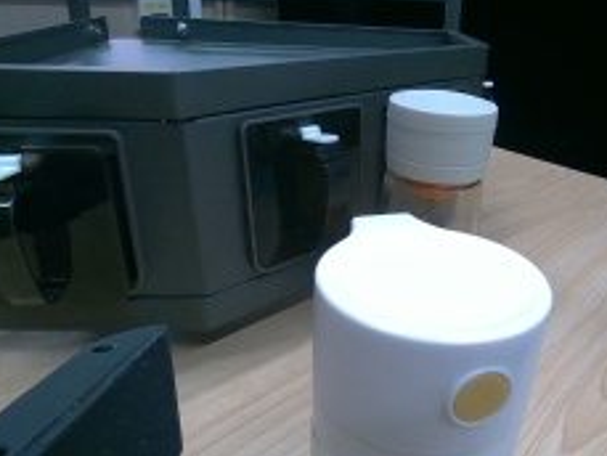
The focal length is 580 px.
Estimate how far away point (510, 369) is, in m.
0.142
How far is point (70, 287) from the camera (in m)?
0.285
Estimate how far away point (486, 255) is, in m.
0.168
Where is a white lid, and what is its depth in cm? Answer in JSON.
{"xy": [433, 300], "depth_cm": 14.4}
